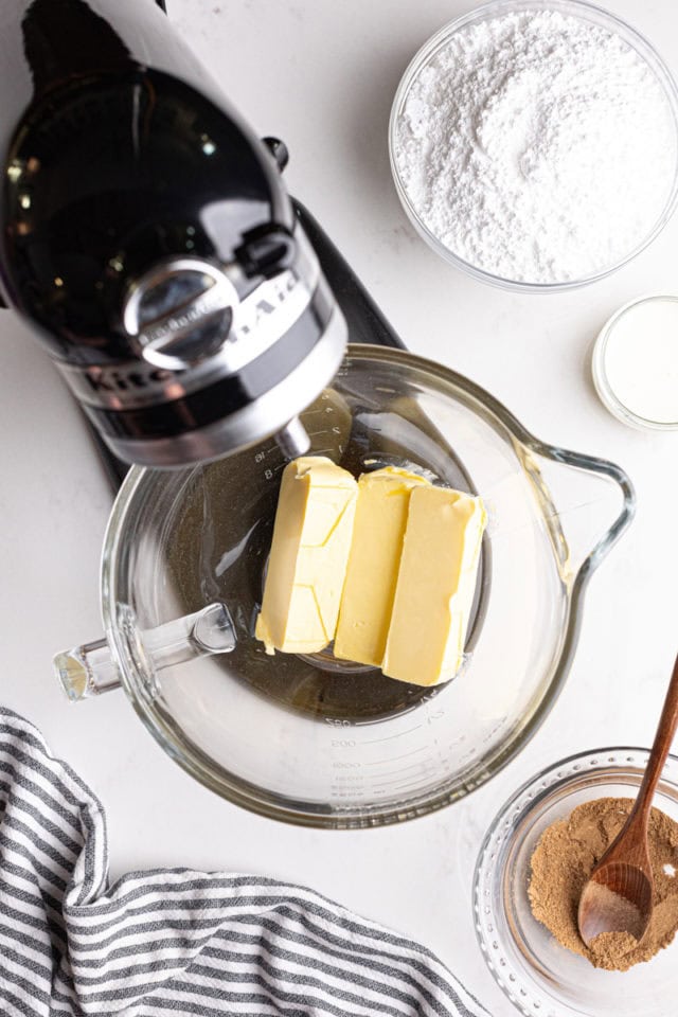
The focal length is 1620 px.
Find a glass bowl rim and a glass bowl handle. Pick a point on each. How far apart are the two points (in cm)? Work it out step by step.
Glass bowl rim: pixel (363, 815), depth ~ 85.9 cm
Glass bowl handle: pixel (157, 647), depth ~ 85.1 cm
Difference across the image ~ 14.1 cm
Depth difference = 85.9 - 85.1 = 0.8 cm
Total distance = sqrt(difference across the image**2 + depth difference**2) = sqrt(14.1**2 + 0.8**2) = 14.1 cm
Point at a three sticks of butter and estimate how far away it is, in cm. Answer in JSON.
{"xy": [372, 570], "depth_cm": 84.8}
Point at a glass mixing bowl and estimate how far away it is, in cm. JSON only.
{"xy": [320, 697], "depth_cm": 88.5}
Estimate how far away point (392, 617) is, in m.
0.839
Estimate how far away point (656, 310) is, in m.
0.908
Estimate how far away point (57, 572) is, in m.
0.925
